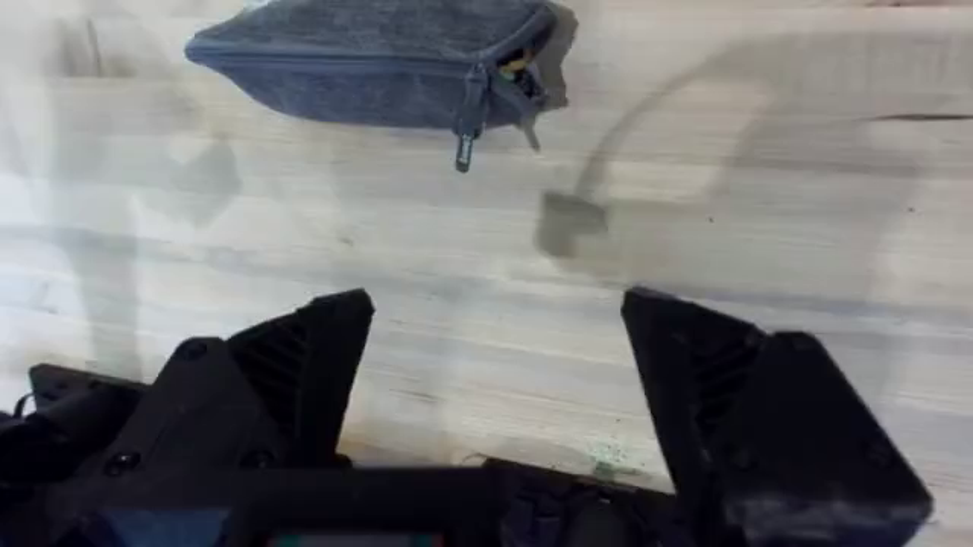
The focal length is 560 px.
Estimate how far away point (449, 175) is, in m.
0.40
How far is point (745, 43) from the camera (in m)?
0.33
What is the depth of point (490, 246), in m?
0.41
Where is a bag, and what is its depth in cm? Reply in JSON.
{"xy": [373, 61], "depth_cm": 31.2}
